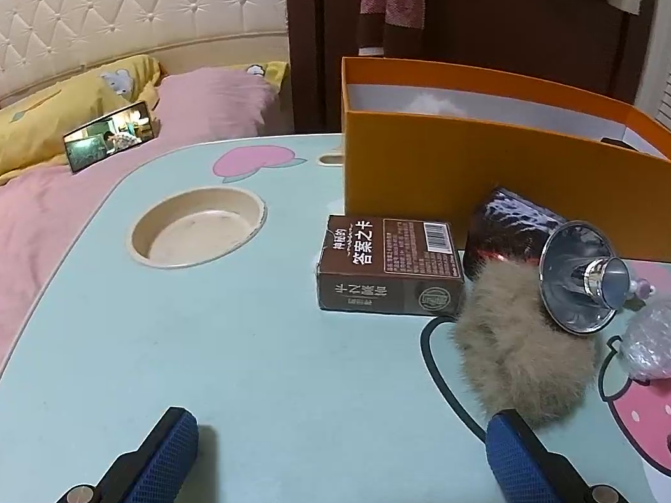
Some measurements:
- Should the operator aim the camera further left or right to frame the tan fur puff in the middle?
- Right.
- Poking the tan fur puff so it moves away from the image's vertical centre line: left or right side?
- Left.
